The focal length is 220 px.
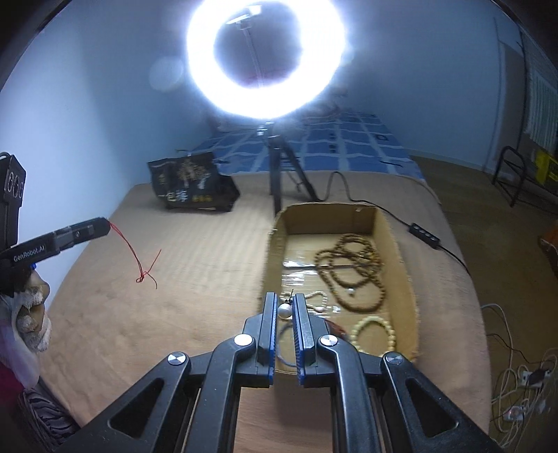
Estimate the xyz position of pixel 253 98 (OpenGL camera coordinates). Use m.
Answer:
(-0.046, 0.241, -0.300)

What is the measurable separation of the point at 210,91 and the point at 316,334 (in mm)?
402

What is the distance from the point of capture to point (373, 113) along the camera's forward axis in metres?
1.275

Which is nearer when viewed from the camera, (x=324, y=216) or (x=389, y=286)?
(x=389, y=286)

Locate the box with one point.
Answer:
(401, 257)

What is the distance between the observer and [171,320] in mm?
294

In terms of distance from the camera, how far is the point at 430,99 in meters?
1.036

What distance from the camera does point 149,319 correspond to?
0.297 metres

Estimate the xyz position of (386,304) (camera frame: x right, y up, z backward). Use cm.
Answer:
(15.0, -8.9, -26.8)

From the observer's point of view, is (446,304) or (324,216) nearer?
(446,304)

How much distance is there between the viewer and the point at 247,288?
328 mm

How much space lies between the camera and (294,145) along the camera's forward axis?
2.623 feet

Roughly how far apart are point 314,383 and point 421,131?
185.3cm

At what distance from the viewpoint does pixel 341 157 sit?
670 millimetres

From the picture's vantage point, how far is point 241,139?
942mm

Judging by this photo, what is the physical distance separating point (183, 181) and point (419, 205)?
0.569m

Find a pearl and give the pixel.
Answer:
[285,310]

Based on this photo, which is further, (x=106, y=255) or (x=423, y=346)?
(x=106, y=255)

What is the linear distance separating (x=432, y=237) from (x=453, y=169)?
1522 millimetres
